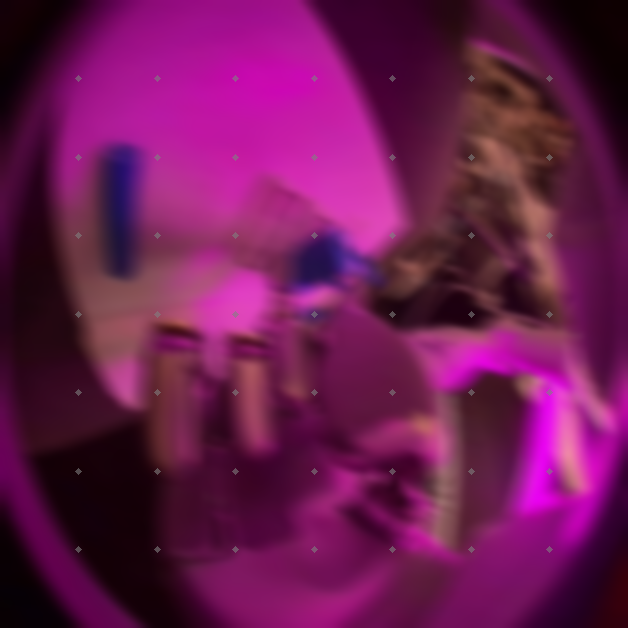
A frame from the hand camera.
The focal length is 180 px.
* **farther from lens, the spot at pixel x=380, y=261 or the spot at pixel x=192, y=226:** spot at pixel x=380, y=261
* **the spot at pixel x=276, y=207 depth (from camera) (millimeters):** 98
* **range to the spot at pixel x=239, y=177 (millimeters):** 82
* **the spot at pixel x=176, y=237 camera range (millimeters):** 82
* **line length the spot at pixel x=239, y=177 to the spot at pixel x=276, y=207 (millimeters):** 26
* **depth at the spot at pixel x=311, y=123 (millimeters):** 77
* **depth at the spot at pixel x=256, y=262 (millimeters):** 125
